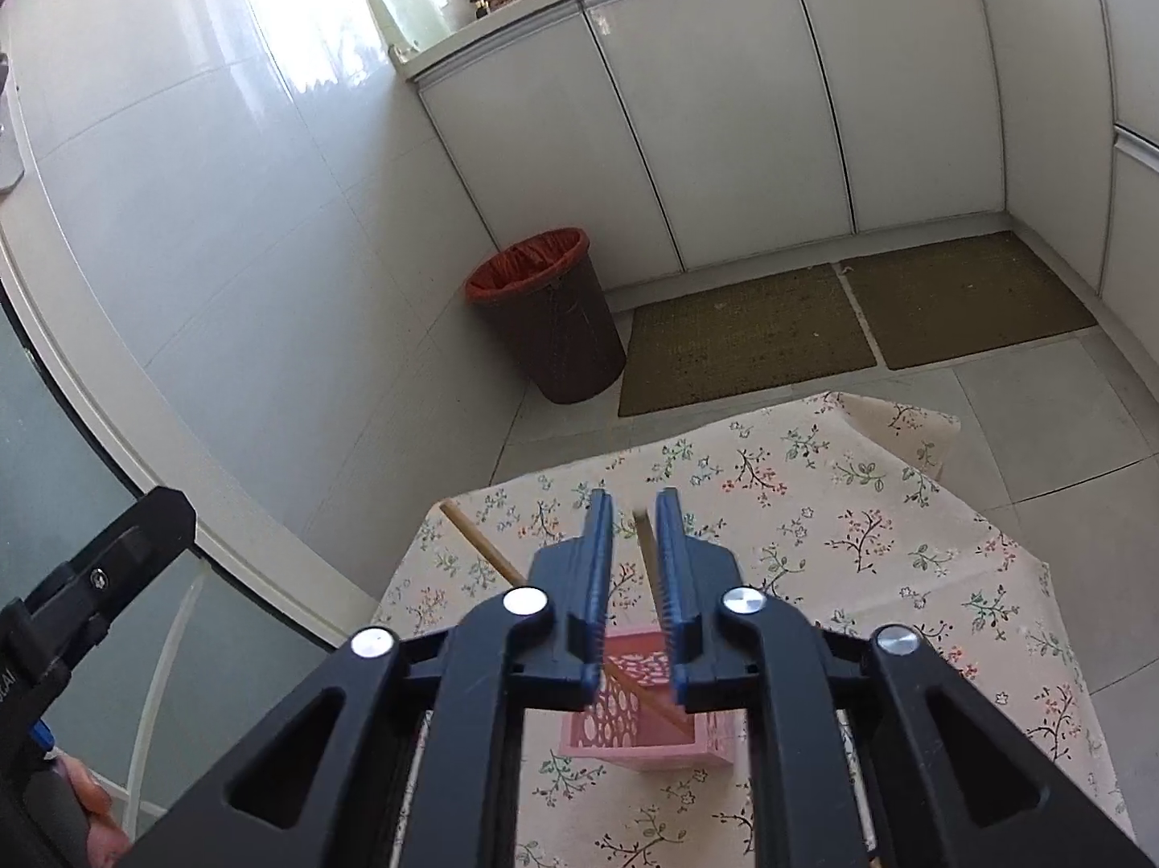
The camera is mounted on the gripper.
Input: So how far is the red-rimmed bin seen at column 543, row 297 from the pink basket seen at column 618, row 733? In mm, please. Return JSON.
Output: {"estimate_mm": 730}
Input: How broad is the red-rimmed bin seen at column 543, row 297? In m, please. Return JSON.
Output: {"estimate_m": 0.218}
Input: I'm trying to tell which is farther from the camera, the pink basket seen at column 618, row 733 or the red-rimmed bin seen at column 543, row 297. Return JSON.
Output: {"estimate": "red-rimmed bin"}
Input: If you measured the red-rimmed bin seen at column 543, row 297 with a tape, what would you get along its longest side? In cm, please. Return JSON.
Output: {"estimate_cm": 36.6}
